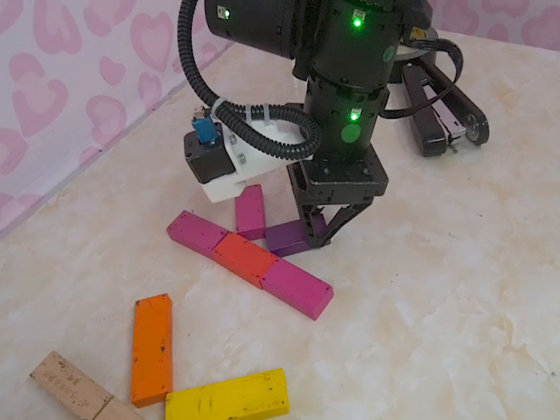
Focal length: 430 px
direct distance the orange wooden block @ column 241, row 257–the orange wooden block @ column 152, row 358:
111 mm
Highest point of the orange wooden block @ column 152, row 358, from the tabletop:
15 mm
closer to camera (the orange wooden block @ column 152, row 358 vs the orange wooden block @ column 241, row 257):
the orange wooden block @ column 152, row 358
